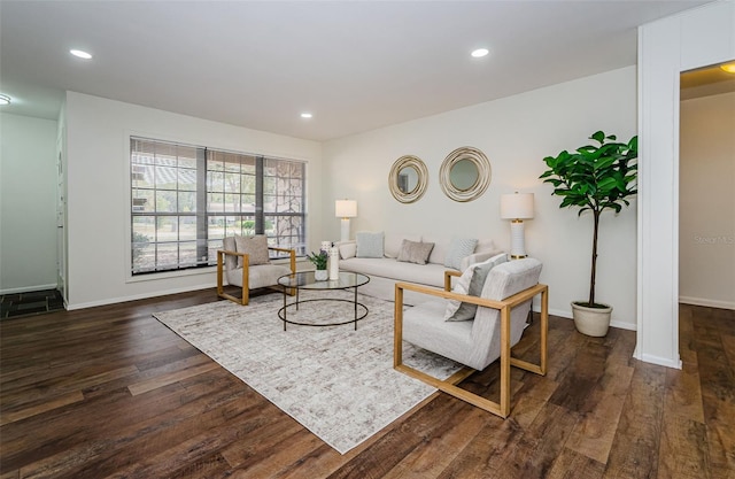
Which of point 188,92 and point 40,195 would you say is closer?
point 188,92

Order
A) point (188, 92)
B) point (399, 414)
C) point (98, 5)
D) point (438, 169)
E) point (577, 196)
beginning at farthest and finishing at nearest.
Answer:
point (438, 169) > point (188, 92) > point (577, 196) > point (98, 5) > point (399, 414)

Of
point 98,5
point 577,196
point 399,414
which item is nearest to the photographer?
point 399,414

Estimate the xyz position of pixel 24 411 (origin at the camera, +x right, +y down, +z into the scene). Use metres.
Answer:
(-2.11, 1.06, 2.04)

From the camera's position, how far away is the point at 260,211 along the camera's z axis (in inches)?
239

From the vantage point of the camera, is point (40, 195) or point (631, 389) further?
point (40, 195)

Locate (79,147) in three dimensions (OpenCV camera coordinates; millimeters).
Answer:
(-3641, -1163, 4199)

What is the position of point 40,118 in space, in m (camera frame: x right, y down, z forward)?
(-5.21, -1.92, 5.29)

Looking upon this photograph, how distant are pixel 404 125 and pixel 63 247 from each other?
5.27m

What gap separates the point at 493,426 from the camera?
1.89 metres

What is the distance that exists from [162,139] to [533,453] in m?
5.63

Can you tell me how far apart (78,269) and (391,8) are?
4.74 metres

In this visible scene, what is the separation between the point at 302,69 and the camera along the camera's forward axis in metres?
3.43

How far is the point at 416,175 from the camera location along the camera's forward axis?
5.29 m

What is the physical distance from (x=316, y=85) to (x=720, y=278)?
18.4 ft

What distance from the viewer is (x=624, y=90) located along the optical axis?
3.46 meters

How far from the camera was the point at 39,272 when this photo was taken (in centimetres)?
532

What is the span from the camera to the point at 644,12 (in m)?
2.51

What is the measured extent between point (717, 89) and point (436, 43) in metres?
3.84

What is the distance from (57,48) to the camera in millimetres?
3045

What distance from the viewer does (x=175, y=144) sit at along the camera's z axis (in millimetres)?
5051

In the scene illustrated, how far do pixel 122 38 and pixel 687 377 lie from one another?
5.26m

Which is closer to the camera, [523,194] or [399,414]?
[399,414]
